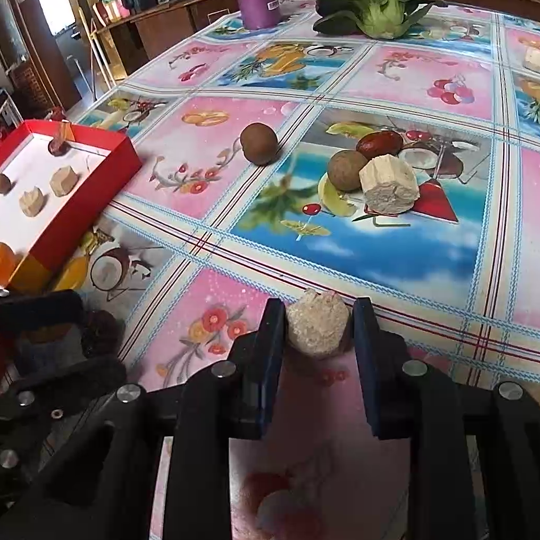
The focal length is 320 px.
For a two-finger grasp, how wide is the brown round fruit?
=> Best guess: 0.023 meters.
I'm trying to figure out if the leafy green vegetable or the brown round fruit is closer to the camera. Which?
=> The brown round fruit, it seems.
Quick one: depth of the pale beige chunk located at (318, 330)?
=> It's about 0.112 meters away.
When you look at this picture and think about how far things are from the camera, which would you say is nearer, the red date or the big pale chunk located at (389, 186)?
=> Should be the big pale chunk.
